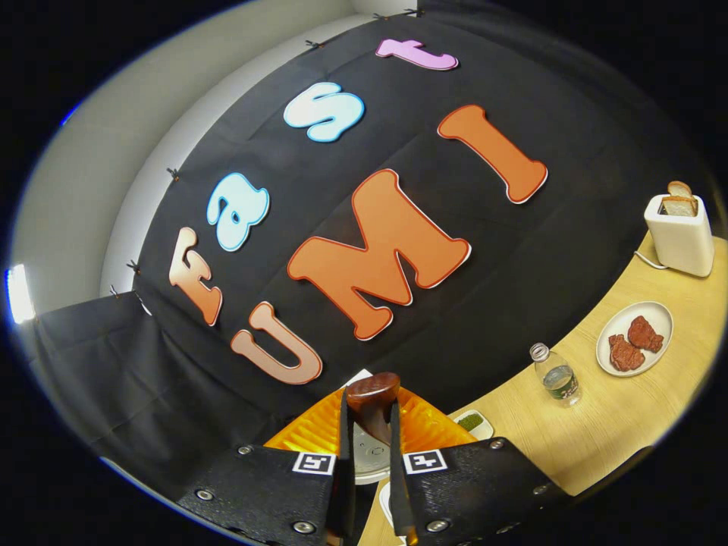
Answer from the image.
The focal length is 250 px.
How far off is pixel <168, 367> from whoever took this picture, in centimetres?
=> 67.9 centimetres
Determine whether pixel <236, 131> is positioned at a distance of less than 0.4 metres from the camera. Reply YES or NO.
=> NO
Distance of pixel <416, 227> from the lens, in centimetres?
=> 54.2 centimetres
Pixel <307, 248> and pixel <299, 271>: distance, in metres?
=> 0.073 metres
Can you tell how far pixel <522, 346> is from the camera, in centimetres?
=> 54.4 centimetres
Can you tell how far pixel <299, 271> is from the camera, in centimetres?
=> 61.5 centimetres
